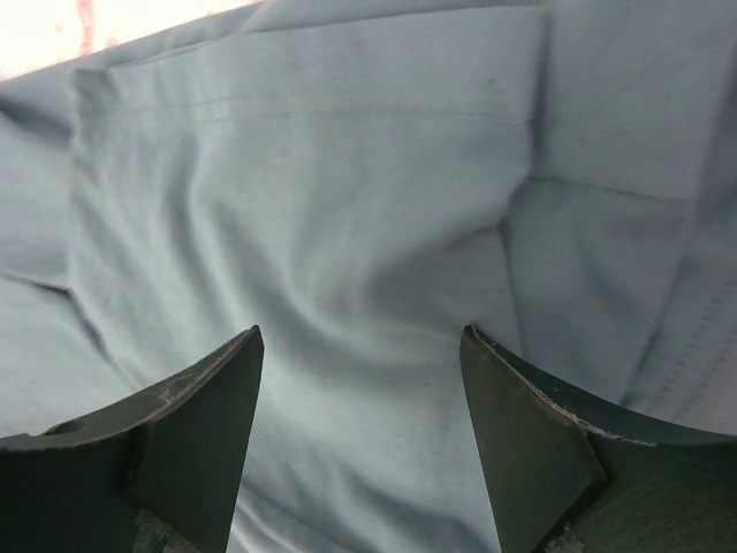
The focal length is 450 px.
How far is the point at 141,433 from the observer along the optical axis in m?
0.071

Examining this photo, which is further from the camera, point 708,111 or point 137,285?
point 137,285

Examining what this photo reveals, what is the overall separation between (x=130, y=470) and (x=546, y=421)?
0.228 ft

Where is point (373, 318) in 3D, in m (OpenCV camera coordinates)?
(0.003, 0.015, 0.163)

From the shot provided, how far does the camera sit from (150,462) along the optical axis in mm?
73

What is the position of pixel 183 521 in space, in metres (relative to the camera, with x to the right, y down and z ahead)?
(-0.035, 0.047, 0.086)

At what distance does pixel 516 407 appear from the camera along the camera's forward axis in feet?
0.319

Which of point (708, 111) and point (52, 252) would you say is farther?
point (52, 252)

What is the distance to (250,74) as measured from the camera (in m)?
0.171

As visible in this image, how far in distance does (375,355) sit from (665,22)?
0.131m

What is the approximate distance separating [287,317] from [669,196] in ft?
0.443

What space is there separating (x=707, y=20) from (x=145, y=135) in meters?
0.204

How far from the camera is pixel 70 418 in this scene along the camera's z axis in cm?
27.9

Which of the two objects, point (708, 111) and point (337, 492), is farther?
point (337, 492)

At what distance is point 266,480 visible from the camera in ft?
0.697

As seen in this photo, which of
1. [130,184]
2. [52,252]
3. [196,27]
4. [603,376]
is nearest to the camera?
[603,376]

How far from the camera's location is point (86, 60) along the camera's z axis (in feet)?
0.683

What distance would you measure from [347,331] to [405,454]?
0.054 m

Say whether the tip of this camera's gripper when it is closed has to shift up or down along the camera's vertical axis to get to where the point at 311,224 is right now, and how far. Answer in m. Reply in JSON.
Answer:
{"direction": "up", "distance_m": 0.041}

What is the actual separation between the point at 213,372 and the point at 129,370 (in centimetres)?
16.0

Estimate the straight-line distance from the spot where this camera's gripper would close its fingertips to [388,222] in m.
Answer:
0.042

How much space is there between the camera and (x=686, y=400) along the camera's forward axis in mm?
130

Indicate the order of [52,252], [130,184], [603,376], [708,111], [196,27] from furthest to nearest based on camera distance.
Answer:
[52,252] → [130,184] → [196,27] → [603,376] → [708,111]

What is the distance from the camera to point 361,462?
0.609 ft

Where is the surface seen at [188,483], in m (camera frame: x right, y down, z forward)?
(-0.035, 0.041, 0.088)

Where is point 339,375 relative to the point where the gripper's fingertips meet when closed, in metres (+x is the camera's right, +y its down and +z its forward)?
(-0.009, 0.018, 0.031)

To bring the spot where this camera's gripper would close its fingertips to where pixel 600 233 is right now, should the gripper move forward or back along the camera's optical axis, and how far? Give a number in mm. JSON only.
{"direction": "back", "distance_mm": 19}
